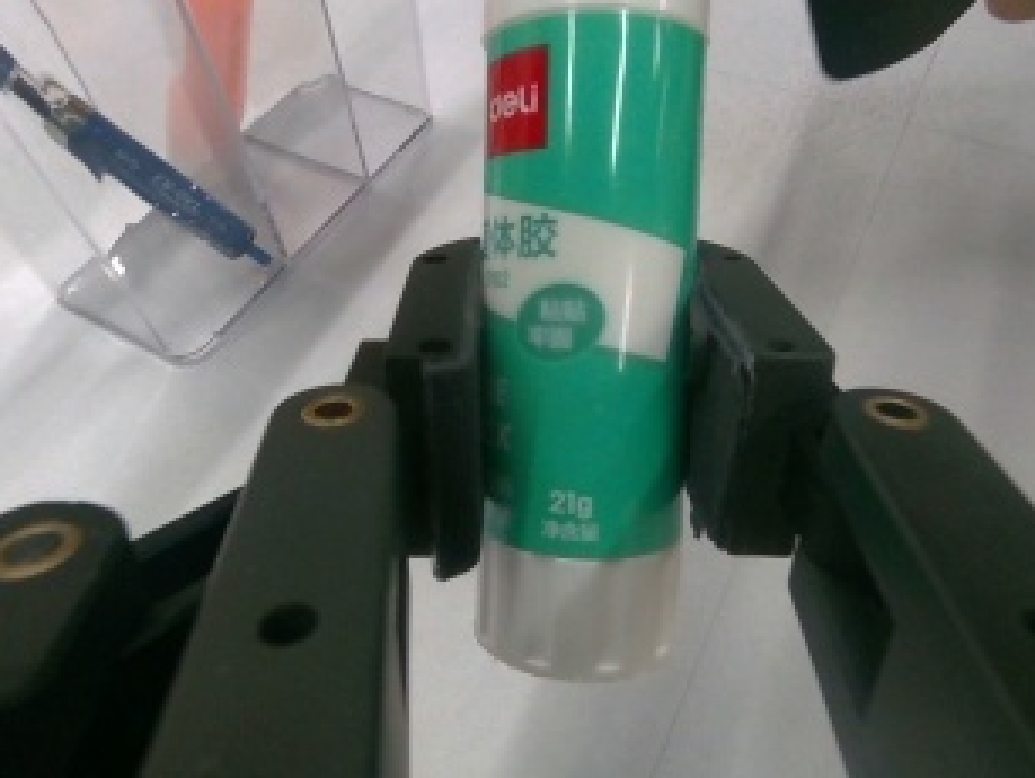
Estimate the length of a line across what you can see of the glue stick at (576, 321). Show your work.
Physical size ≈ 2.6 cm
Edge pixels: (490, 319), (686, 324)
Apparent size = √((686 − 490)² + (324 − 319)²) = 196 px
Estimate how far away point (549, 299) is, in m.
0.09
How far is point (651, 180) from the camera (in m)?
0.09
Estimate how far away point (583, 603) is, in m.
0.10
